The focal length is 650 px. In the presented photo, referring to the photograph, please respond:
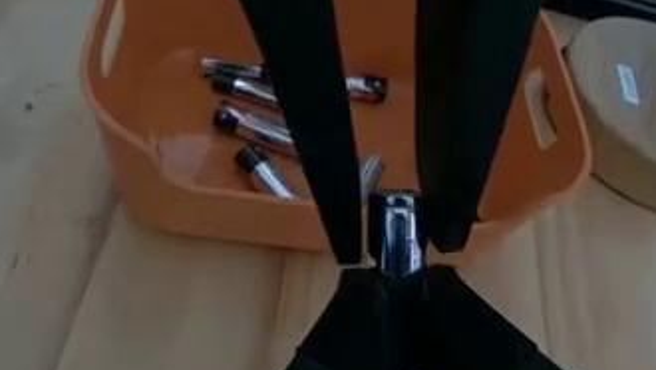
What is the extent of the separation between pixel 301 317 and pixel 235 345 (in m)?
0.031

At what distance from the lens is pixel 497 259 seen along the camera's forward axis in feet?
1.062

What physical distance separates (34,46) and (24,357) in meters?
0.171

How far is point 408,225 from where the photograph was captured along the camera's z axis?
0.103m

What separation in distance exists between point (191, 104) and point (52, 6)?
0.340 ft

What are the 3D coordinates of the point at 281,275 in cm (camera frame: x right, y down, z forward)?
(-2.1, 4.1, 28.9)

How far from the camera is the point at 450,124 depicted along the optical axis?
98 mm

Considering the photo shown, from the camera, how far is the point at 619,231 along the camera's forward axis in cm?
35.4

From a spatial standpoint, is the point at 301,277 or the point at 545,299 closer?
the point at 301,277

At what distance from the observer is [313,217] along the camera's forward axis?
263 mm

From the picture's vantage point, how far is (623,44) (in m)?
0.406

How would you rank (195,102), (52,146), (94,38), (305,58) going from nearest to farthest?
(305,58) < (94,38) < (52,146) < (195,102)

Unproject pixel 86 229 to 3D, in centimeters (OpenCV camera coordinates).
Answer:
(-10.6, 2.0, 28.0)

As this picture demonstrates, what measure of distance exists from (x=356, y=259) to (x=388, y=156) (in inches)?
9.50

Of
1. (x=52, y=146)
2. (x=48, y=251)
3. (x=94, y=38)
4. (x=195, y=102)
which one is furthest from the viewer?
(x=195, y=102)

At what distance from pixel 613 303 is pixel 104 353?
0.794ft

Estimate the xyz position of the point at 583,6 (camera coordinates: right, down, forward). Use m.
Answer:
(0.184, -0.128, 0.466)

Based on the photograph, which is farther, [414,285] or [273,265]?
[273,265]

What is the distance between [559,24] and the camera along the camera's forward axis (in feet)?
1.520

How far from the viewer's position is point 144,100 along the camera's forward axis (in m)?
0.323

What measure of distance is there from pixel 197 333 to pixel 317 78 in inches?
7.69

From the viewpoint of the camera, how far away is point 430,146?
104 millimetres
